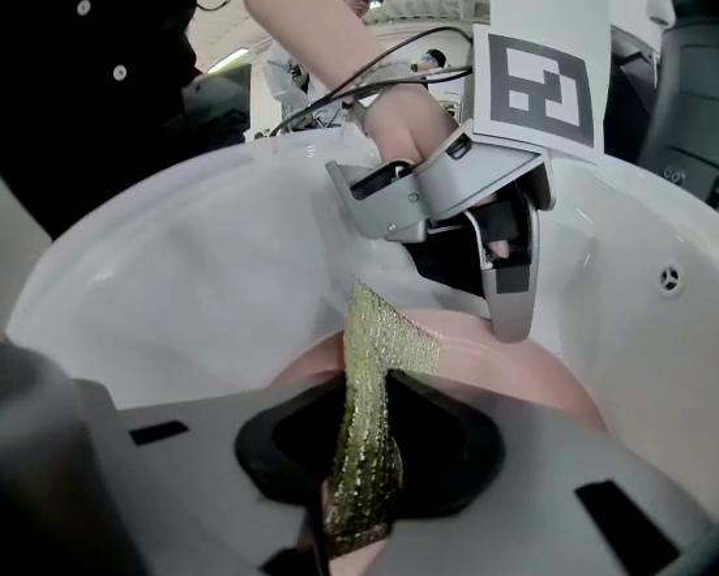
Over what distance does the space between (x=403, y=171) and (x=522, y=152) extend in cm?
6.8

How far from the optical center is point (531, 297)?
0.299 feet

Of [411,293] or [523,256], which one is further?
[411,293]

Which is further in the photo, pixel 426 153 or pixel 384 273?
pixel 384 273

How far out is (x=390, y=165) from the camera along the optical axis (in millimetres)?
109

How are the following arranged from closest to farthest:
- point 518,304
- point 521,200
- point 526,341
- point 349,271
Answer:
point 521,200, point 518,304, point 526,341, point 349,271

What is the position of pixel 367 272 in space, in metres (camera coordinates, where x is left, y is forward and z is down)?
(-0.008, 0.210, -0.017)

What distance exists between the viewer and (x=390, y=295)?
8.03 inches

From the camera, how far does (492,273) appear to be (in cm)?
9.7

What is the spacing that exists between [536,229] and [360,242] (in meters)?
0.16

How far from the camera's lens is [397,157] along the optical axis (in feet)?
0.36

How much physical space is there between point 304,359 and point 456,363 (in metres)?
0.12

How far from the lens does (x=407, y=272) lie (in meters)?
0.21

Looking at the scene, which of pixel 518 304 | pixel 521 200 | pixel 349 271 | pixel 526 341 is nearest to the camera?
pixel 521 200

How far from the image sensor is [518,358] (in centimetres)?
12.5

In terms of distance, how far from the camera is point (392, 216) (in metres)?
0.12

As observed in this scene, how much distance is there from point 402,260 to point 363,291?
0.11m

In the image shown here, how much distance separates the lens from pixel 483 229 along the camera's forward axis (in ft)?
0.30

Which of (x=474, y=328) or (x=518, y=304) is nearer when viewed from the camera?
(x=518, y=304)

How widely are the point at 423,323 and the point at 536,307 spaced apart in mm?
151

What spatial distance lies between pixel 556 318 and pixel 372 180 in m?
0.23

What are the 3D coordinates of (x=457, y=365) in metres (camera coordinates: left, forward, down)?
(-0.078, 0.143, 0.064)

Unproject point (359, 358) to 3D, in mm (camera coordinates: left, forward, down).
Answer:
(0, 97, 36)
